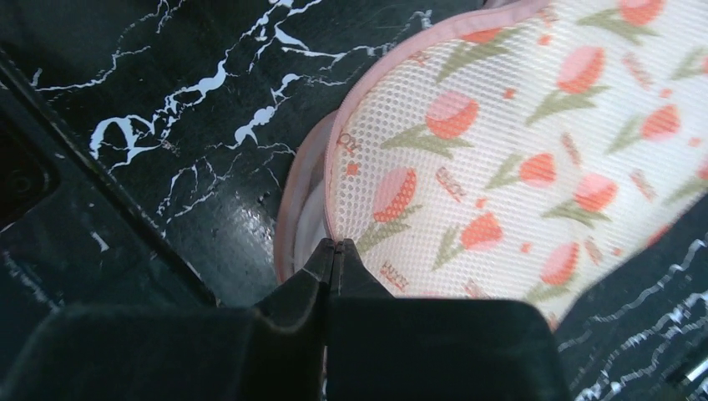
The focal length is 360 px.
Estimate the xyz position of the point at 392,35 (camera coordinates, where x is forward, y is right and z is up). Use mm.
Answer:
(216, 23, 101)

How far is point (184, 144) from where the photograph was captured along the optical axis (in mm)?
208

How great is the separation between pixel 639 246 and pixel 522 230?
0.091 metres

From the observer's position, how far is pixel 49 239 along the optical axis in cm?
20.7

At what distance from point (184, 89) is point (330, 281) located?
0.162 metres

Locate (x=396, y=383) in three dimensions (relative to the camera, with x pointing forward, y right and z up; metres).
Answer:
(0.029, 0.003, -0.015)

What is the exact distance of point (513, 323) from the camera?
32 mm

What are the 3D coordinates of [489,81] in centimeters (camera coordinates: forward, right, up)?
(17.2, 6.4, 5.9)

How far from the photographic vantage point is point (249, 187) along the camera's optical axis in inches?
8.49

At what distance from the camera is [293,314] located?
0.072 metres

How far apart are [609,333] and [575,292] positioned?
0.086 meters

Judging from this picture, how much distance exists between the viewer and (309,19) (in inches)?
8.22

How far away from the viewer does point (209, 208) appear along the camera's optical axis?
0.214 m

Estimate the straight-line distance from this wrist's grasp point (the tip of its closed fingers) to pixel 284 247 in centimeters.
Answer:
5.3

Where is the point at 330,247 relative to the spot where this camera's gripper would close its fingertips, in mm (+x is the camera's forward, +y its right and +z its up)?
(-17, -1, 2)

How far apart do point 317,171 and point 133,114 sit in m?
0.111

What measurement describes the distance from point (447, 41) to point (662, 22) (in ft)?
0.392

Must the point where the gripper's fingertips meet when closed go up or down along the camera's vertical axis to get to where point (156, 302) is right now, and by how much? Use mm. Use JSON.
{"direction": "down", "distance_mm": 42}

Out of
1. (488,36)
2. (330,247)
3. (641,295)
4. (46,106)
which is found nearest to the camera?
(330,247)

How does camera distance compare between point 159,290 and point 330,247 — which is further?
point 159,290

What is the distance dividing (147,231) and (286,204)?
0.088 m

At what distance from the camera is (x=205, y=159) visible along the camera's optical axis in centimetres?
21.1

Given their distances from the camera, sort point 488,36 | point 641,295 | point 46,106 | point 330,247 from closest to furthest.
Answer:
1. point 330,247
2. point 488,36
3. point 46,106
4. point 641,295

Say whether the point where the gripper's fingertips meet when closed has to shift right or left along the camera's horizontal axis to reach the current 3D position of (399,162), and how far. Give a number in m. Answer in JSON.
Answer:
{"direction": "right", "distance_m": 0.028}

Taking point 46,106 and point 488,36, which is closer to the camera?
point 488,36

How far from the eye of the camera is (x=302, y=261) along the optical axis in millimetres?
178

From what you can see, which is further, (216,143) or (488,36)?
(216,143)
